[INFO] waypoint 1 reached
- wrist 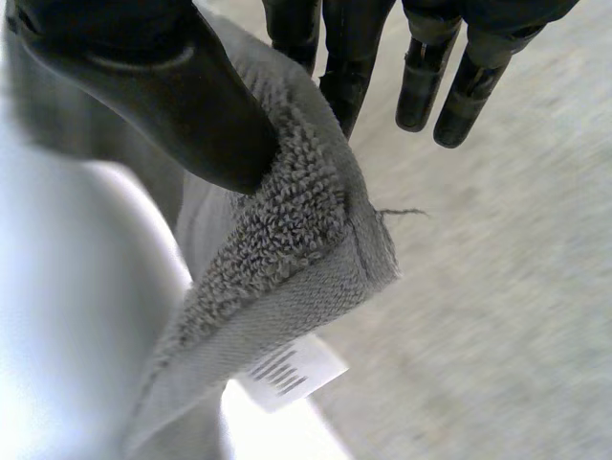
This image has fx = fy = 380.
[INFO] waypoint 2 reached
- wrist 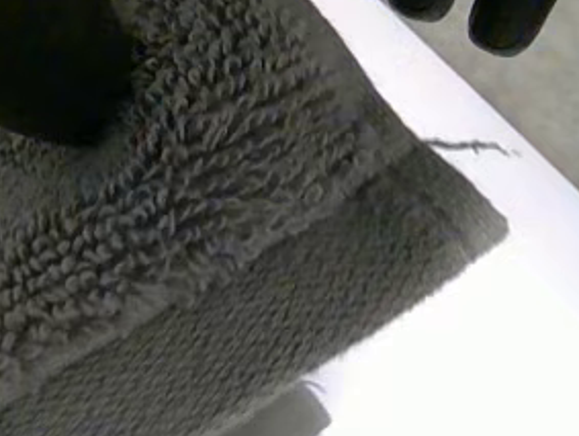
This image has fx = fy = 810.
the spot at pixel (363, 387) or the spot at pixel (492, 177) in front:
the spot at pixel (363, 387)
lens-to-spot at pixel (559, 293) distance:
0.480 m
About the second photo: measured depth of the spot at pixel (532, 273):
0.478 m
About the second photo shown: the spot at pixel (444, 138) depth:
0.551 m
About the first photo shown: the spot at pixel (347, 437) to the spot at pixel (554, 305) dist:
0.352 m
